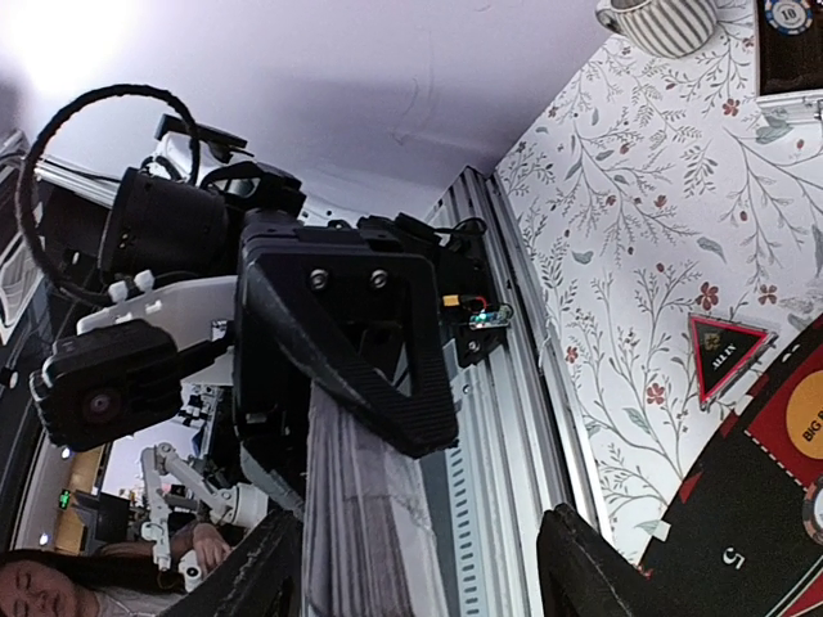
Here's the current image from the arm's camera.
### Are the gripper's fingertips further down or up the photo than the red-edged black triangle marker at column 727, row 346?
down

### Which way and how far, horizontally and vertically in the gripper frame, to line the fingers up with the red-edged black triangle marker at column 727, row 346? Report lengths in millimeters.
right: 194 mm, then down: 30 mm

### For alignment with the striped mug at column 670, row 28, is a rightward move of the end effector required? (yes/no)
yes

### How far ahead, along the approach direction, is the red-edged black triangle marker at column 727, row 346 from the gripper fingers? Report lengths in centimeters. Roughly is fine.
13 cm

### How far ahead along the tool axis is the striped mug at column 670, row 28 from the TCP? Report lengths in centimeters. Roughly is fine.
29 cm

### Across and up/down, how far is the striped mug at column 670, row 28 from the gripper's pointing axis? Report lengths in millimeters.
right: 223 mm, then up: 185 mm

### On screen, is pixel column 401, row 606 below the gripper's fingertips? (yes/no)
yes

